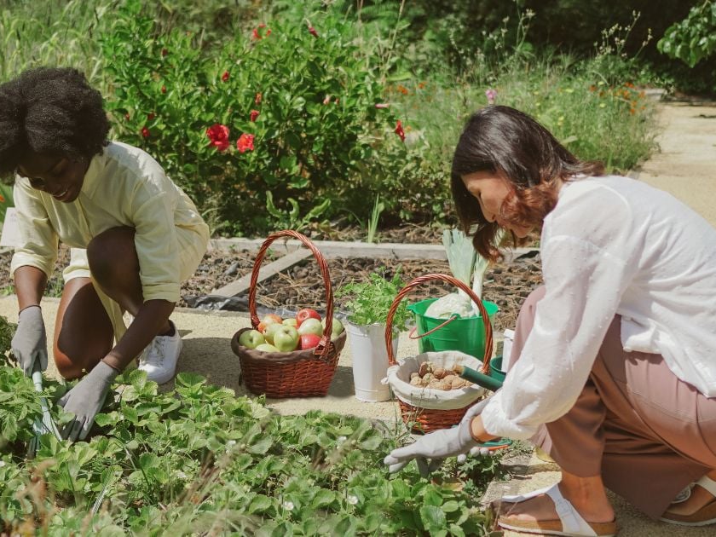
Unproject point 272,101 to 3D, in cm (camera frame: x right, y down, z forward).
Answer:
(-50, -97, 534)

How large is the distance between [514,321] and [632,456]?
5.62 ft

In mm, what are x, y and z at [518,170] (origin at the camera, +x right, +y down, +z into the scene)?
(385, -234, 2229)

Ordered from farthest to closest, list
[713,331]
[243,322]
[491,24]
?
[491,24] > [243,322] > [713,331]

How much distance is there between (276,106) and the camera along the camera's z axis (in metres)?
5.32

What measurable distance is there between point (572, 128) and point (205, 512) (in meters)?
5.46

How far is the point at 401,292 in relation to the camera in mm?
2909

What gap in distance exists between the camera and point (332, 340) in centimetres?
330

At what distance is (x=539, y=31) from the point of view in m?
13.4

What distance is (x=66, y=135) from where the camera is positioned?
284cm

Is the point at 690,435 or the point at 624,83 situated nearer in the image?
the point at 690,435

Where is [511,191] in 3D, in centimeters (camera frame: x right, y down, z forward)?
(37, -19, 224)

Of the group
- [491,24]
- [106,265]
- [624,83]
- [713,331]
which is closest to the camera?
[713,331]

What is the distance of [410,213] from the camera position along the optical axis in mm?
5823

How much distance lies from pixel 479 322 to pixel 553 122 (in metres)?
3.69

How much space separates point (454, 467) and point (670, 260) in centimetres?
92

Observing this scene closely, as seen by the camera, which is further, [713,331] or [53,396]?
[53,396]

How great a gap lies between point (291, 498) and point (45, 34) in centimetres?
619

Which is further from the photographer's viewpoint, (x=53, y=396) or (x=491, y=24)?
(x=491, y=24)

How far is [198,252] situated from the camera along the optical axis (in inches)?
139

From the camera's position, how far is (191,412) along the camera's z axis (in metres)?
2.72

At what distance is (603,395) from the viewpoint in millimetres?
2362

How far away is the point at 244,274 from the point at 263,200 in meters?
0.90
